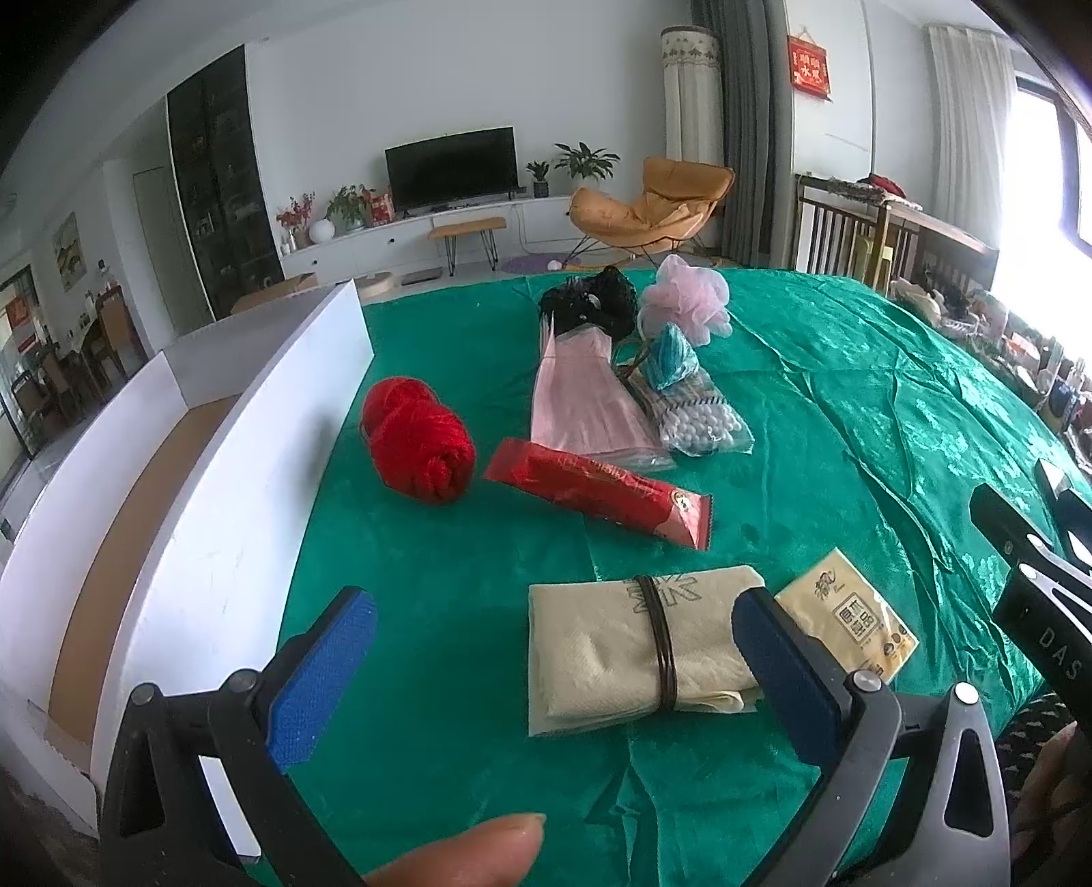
Input: If the column index for the red yarn ball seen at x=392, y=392 were accidentally copied from the red packet seen at x=593, y=488, would it be too large or too small, with columns numbered left to right?
Output: Too large
Input: Which way should a wrist camera swing, right or left, to re-center its view from the red yarn ball to the red packet seen at x=593, y=488?
Output: Right
